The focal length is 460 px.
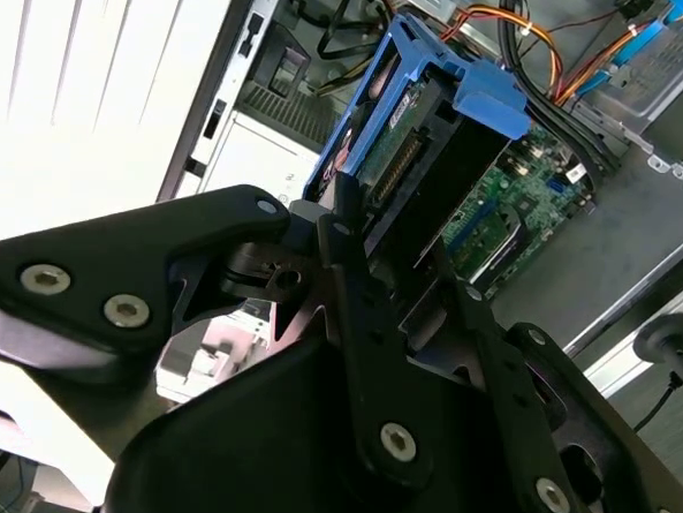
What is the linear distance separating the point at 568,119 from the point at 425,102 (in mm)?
281

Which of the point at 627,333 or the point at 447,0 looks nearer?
the point at 447,0

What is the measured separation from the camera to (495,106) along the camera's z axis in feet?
0.364

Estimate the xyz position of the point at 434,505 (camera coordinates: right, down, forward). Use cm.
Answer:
(1.3, 3.6, 6.5)

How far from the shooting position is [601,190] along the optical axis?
0.444m

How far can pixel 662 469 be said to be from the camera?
8.9 centimetres

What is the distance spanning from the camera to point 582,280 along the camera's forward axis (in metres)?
0.417

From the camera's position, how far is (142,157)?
0.471m

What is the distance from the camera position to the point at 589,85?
1.147 ft

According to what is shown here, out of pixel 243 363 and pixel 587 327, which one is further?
pixel 243 363

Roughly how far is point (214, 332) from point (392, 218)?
0.509m

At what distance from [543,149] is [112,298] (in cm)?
43.2

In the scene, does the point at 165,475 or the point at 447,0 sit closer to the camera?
the point at 165,475

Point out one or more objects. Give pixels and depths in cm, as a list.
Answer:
- disk (409,149): 12.5 cm

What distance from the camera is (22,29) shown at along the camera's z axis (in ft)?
1.340

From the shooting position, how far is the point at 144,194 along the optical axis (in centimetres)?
49.5

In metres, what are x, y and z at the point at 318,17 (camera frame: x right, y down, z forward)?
(-0.020, -0.204, 0.386)

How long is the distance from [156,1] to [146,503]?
44.5 cm
